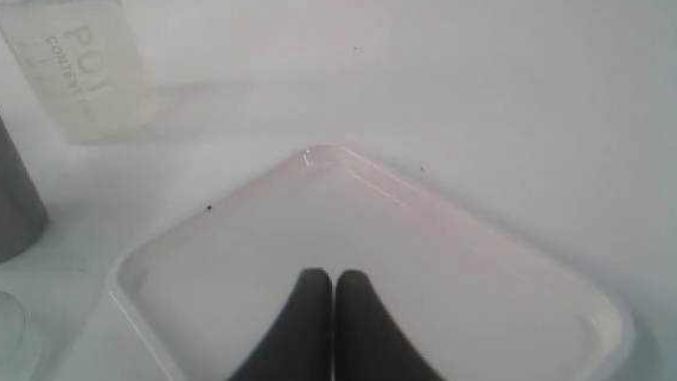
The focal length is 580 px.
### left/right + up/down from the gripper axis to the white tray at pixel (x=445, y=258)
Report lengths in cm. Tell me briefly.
Go 6.9 centimeters to the right and 8.6 centimeters down.

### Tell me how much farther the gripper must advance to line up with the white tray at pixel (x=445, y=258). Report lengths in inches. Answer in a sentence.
Along the tool axis, the white tray at pixel (x=445, y=258) sits beyond the tool tip by 7.5 inches.

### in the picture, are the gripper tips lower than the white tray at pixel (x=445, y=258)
Yes.

